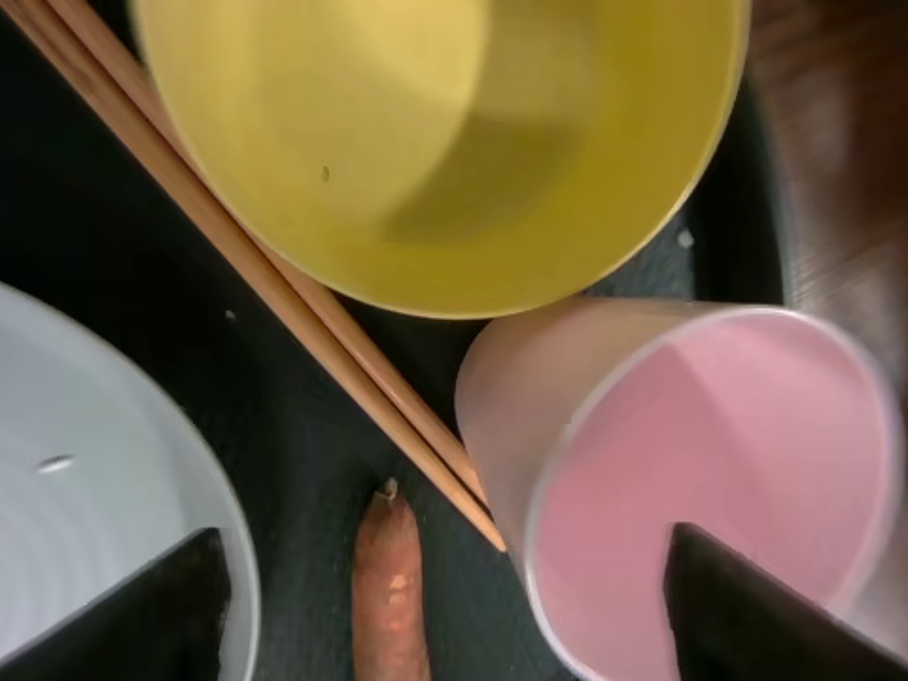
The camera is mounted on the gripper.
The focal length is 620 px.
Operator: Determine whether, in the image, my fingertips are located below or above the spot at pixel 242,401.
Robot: The fingertips appear below the spot at pixel 242,401 in the image.
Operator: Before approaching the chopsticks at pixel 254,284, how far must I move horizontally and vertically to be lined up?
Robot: 5 centimeters left and 1 centimeter up.
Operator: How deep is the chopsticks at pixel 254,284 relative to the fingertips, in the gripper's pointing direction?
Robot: 8 centimeters.
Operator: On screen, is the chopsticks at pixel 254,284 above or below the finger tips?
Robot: In the picture, the chopsticks at pixel 254,284 is above the finger tips.
